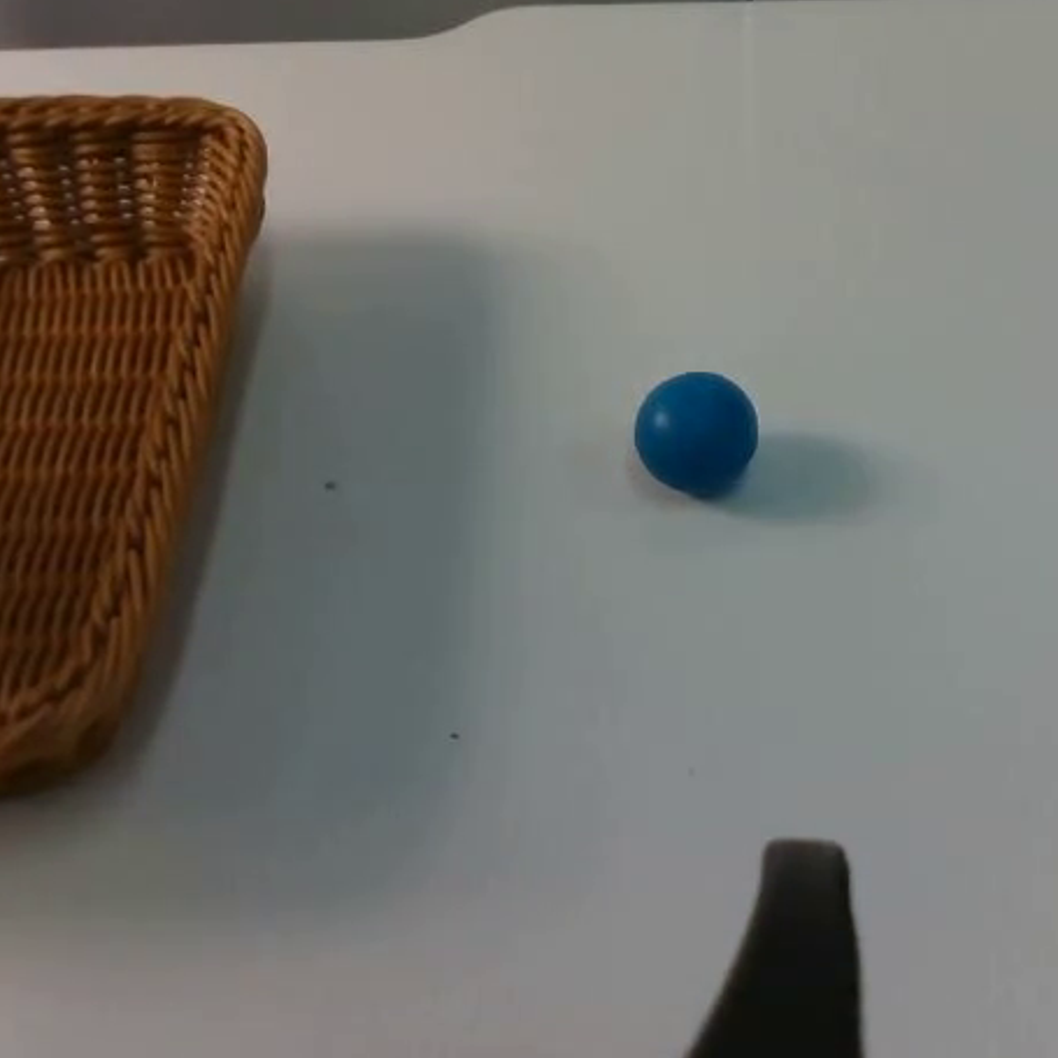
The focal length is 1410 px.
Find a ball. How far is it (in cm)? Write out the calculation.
Position in the image: (696, 431)
Opposite edges: (670, 486), (725, 376)
Apparent size = √((725 - 670)² + (486 - 376)²) = 123 px
Actual size ≈ 4.4 cm
Depth = focal length · actual size / apparent size = 1410 · 4.4 / 123 = 50.4 cm
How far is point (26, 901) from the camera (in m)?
0.411
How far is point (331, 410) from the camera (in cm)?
54.3
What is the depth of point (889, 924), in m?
0.411
